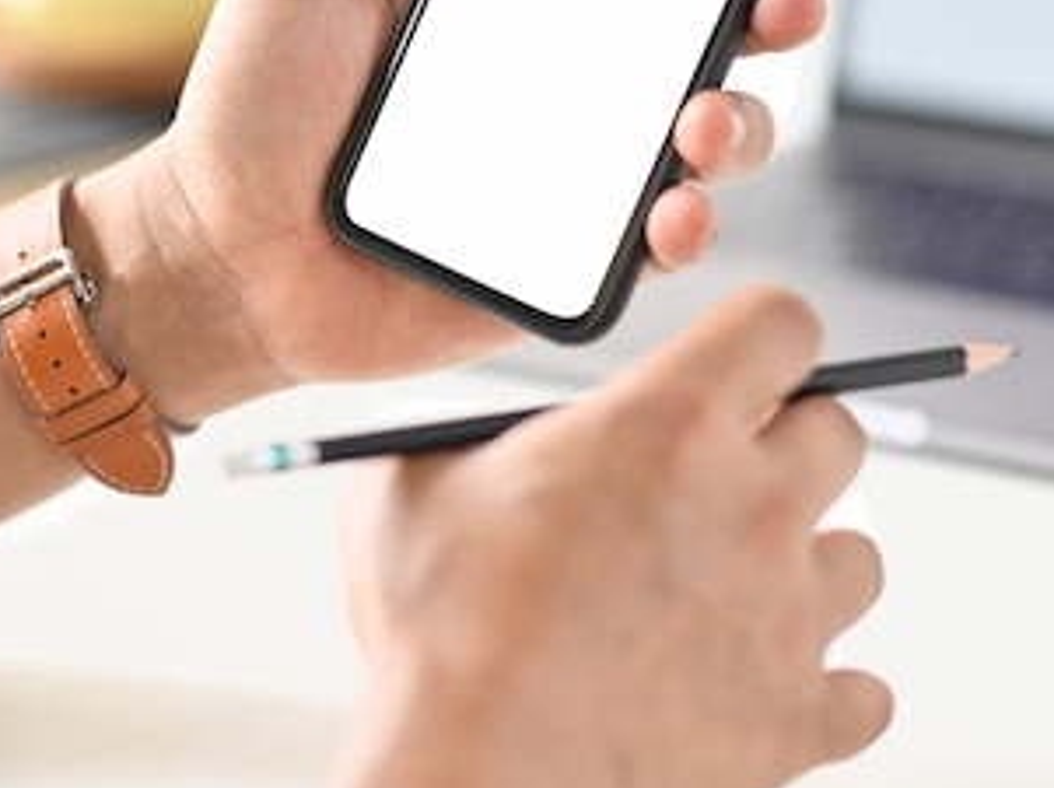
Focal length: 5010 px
1. depth from camera for the wristwatch
A: 0.723 m
B: 1.069 m
B: 1.069 m
2. need distance the wristwatch at pixel (64, 348) to the black pencil at pixel (498, 422)
A: 0.588 m
B: 0.163 m
C: 0.383 m
D: 0.250 m
B: 0.163 m
3. Say the depth of the black pencil at pixel (498, 422).
A: 0.095 m
B: 0.438 m
C: 0.939 m
D: 0.204 m
C: 0.939 m
